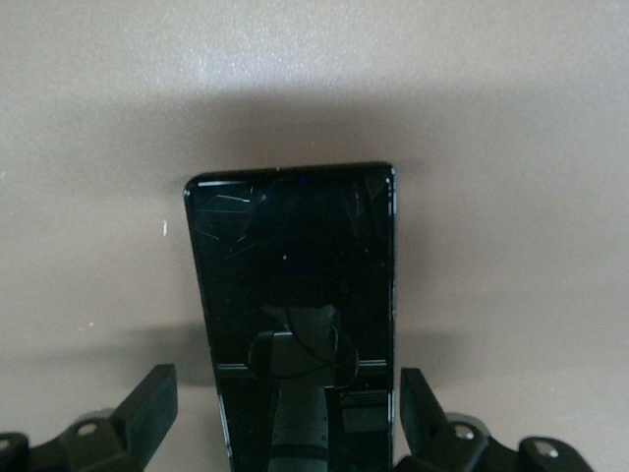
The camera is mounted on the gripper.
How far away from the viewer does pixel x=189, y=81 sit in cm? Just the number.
12.2

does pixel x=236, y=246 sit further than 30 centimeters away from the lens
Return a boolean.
false

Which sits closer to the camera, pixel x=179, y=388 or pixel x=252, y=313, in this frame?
pixel x=252, y=313

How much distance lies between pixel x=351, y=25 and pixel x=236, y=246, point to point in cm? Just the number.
7.9

